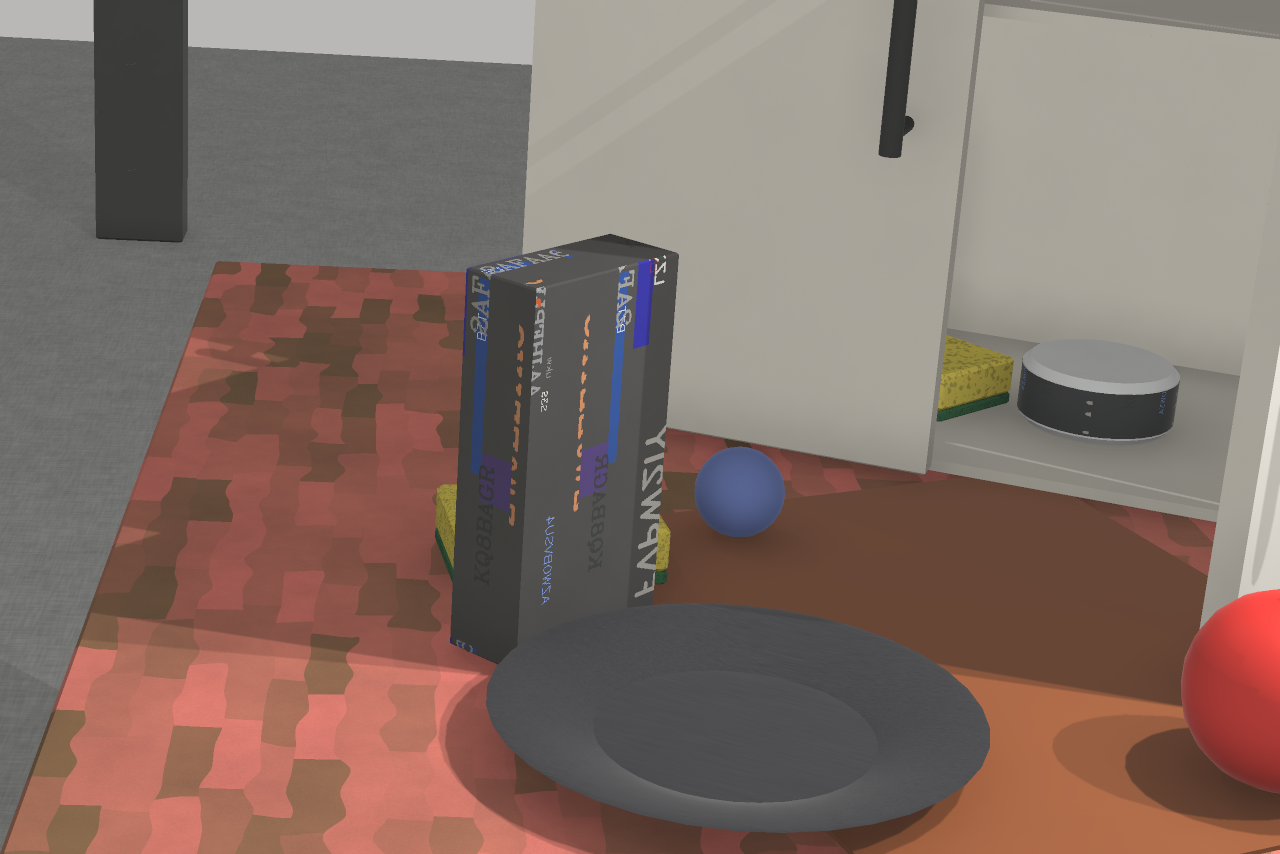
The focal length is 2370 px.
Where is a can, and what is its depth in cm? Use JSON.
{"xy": [1098, 391], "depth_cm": 125.1}
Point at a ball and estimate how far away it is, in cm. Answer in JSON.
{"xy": [739, 492], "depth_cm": 109.7}
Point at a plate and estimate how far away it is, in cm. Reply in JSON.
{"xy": [738, 718], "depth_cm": 93.3}
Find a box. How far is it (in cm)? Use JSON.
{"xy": [560, 438], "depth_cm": 94.8}
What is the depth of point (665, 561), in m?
1.06
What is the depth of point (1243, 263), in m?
1.38
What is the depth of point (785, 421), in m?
1.23
